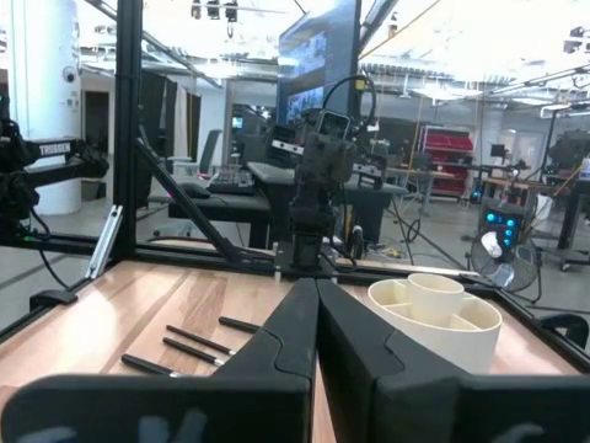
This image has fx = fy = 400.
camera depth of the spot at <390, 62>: 4.57 metres
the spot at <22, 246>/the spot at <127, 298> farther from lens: The spot at <22, 246>
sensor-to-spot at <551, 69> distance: 4.50 metres
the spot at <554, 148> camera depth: 4.33 metres
